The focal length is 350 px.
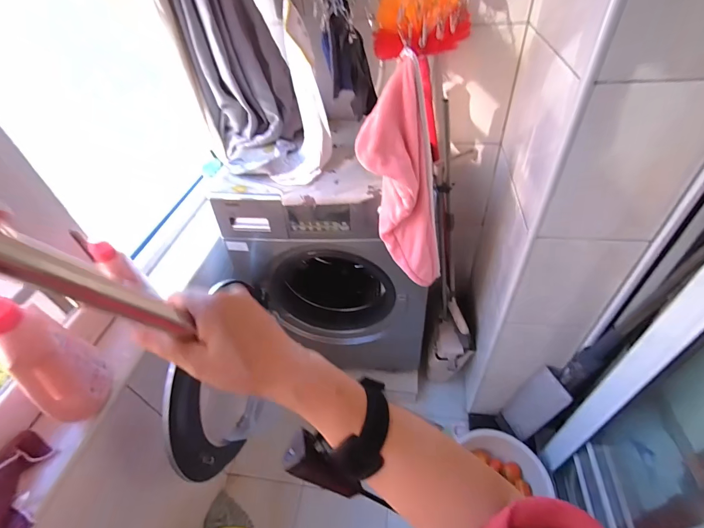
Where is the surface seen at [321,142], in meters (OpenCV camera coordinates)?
(-0.080, -0.317, 0.911)

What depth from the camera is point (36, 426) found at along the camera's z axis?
0.73 meters

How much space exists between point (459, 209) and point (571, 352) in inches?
23.44

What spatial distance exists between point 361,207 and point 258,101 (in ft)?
1.43

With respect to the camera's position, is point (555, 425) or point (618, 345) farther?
point (555, 425)

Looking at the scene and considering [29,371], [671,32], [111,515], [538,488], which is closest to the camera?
[671,32]

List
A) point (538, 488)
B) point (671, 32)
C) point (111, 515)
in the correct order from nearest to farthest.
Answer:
point (671, 32) → point (111, 515) → point (538, 488)

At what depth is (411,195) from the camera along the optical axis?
0.74 metres

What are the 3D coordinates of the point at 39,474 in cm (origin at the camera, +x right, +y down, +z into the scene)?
(-58.3, 39.4, 65.5)

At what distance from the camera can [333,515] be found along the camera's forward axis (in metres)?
1.17

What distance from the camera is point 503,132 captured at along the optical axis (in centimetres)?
98.2

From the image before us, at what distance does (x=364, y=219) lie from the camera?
875 mm

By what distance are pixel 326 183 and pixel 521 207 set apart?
18.19 inches

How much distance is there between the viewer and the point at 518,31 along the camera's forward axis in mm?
809

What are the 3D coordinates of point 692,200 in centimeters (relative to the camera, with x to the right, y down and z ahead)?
(58.3, -10.9, 60.1)

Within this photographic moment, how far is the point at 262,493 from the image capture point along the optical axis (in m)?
1.21

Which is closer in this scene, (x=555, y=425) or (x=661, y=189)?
(x=661, y=189)

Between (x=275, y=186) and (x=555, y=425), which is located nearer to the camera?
(x=275, y=186)

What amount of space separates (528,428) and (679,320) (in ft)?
2.28

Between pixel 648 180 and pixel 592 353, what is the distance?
1.508 ft

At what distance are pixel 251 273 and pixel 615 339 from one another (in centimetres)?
96.6

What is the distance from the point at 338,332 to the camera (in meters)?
1.24

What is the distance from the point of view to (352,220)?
889 mm
